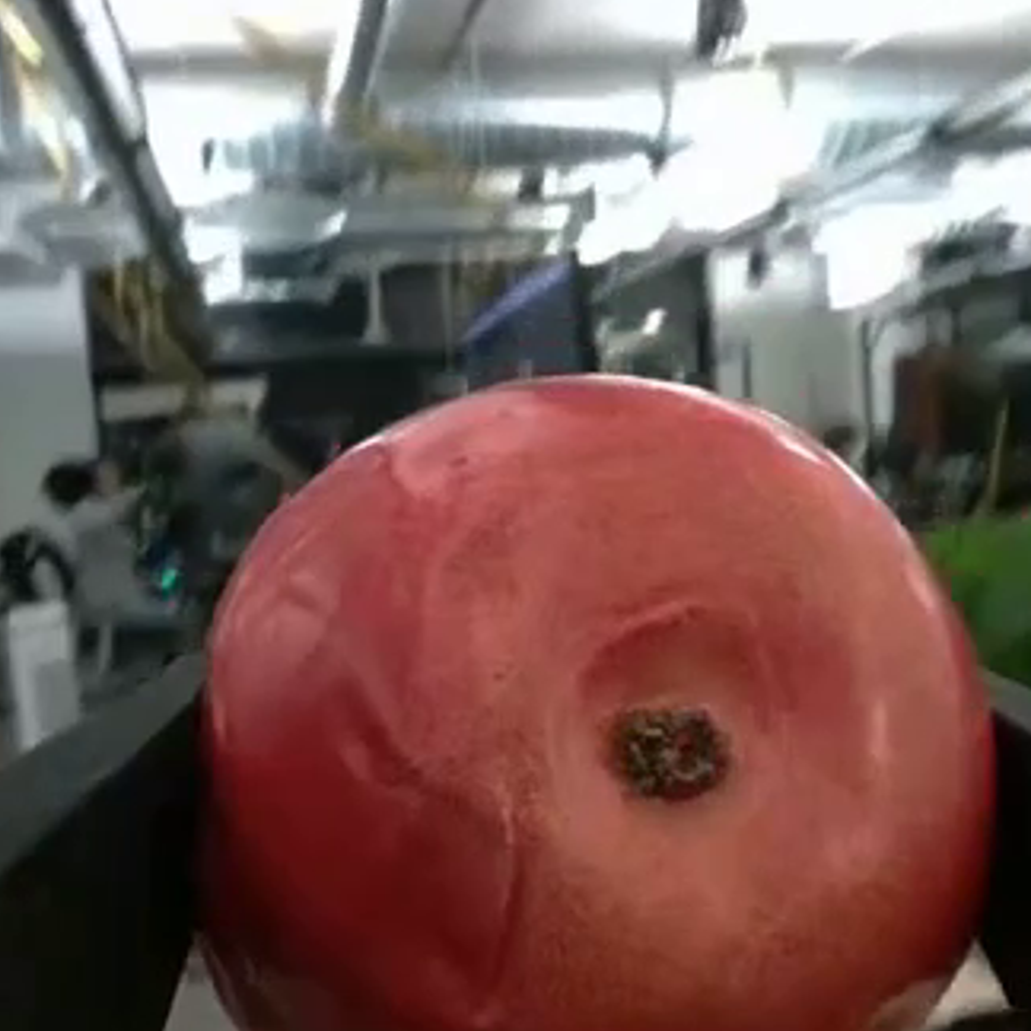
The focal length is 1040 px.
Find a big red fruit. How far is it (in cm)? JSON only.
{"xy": [596, 733], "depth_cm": 7.8}
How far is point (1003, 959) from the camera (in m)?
0.09
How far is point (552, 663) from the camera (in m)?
0.08
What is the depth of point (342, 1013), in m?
0.08
